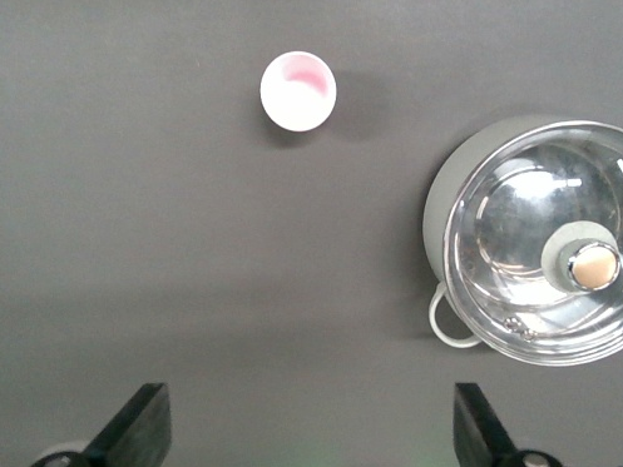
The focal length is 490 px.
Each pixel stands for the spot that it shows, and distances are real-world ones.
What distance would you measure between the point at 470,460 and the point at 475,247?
452 mm

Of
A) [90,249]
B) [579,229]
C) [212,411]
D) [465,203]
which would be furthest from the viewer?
[212,411]

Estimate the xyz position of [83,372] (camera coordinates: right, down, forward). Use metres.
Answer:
(-0.311, 0.190, 0.674)

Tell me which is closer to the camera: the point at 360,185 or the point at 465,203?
the point at 465,203

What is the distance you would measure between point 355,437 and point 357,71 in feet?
1.595

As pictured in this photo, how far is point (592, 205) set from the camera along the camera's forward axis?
0.528 m

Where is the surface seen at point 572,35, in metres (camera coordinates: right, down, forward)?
(0.295, -0.225, 0.530)

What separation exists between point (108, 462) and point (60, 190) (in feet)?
1.876

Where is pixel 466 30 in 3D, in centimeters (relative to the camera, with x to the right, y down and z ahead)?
(17.6, -23.0, 53.7)

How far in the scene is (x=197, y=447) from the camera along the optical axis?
0.693 m

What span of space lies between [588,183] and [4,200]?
2.289 feet

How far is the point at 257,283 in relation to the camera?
627mm

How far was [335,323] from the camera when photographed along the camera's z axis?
63.4 cm

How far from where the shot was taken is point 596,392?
2.077 ft

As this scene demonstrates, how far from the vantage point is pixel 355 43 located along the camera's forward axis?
55.0 cm

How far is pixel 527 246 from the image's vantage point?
0.555m

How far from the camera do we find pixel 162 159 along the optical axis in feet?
1.955

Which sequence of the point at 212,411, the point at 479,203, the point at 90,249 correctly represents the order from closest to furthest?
the point at 479,203
the point at 90,249
the point at 212,411

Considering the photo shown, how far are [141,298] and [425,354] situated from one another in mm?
381

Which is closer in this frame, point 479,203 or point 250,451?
point 479,203

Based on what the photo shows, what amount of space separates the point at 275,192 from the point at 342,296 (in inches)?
6.23

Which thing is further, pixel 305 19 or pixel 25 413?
pixel 25 413

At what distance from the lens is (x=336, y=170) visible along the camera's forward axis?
23.09 inches
